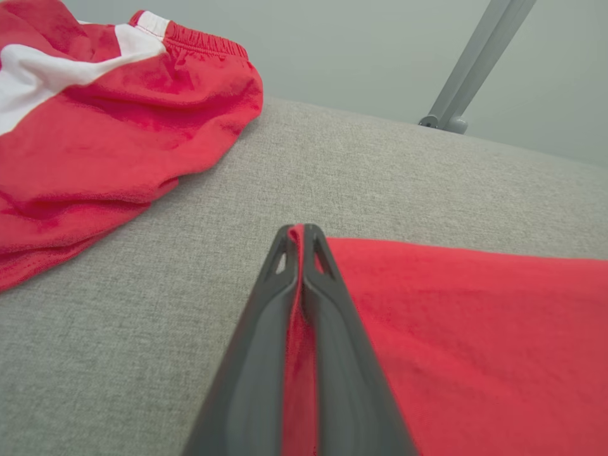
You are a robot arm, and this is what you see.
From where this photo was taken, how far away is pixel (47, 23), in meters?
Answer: The z-distance from the camera to pixel (47, 23) is 0.195 m.
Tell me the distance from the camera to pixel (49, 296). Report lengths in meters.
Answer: Pixel (49, 296) lies at roughly 0.124 m from the camera.
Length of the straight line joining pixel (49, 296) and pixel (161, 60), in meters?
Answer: Pixel (49, 296) and pixel (161, 60) sit about 0.153 m from each other.
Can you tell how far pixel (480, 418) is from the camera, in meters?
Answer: The depth at pixel (480, 418) is 0.121 m.
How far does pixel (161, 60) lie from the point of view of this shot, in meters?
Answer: The depth at pixel (161, 60) is 0.190 m.
